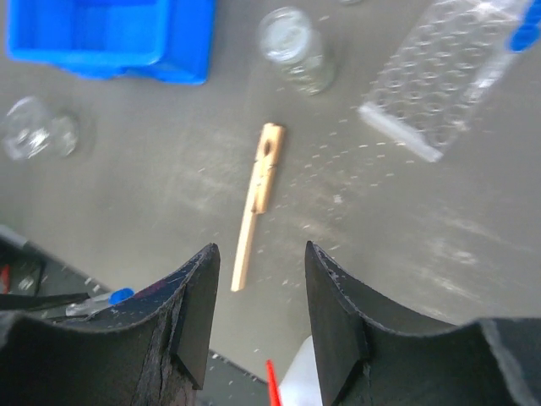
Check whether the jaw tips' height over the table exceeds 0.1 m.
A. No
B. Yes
B.
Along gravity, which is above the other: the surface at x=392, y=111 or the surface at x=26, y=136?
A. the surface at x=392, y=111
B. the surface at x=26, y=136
B.
